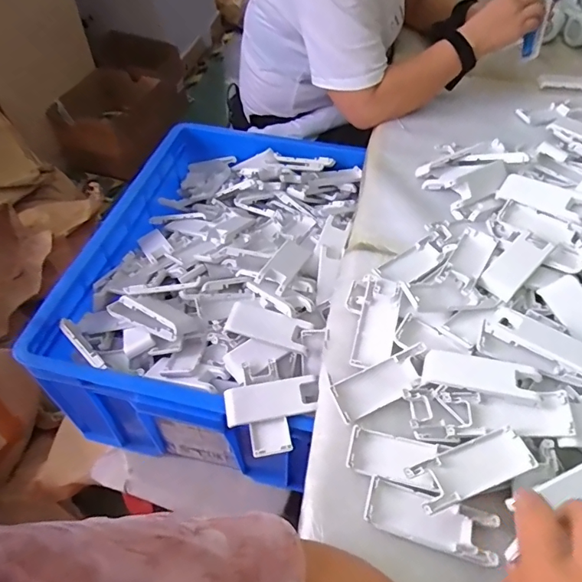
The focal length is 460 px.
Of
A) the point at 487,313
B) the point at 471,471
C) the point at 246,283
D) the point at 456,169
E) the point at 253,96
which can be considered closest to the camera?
the point at 471,471

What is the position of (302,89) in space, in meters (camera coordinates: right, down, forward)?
(0.023, -0.381, 0.868)

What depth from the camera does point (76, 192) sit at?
1500 millimetres

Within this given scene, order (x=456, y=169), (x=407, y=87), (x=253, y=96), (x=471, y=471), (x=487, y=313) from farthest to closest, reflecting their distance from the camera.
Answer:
1. (x=253, y=96)
2. (x=407, y=87)
3. (x=456, y=169)
4. (x=487, y=313)
5. (x=471, y=471)

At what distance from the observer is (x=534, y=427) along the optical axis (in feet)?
1.325

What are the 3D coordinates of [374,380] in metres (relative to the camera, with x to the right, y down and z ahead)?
(0.080, 0.087, 0.442)

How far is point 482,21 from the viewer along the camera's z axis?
71.7 cm

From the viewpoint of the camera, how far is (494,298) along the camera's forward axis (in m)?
0.492

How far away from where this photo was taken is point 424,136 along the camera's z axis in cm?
72.0

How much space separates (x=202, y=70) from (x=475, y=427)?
7.638ft

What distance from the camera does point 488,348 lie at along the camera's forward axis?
0.444 m

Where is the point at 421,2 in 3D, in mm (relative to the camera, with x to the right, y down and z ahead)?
(274, -605, 960)

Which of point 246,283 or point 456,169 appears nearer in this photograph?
point 246,283

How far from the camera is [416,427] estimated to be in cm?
41.2

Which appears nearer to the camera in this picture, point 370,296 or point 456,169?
point 370,296

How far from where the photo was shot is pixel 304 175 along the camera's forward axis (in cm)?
77.4

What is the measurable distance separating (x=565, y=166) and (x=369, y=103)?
0.305 metres

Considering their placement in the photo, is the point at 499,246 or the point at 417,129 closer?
the point at 499,246

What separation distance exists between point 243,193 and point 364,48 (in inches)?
11.51

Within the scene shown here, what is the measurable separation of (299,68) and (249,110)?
0.173 meters

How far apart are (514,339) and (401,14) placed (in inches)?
28.11

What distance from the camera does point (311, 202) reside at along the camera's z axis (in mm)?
773

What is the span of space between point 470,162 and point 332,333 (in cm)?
33.5
